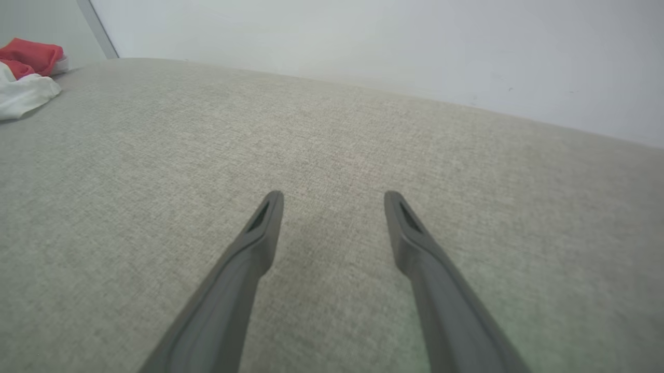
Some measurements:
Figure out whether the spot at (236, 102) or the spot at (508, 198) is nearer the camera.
The spot at (508, 198).
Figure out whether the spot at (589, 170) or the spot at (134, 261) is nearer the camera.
The spot at (134, 261).
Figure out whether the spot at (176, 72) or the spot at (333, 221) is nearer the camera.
The spot at (333, 221).
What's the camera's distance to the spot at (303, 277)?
4 inches.
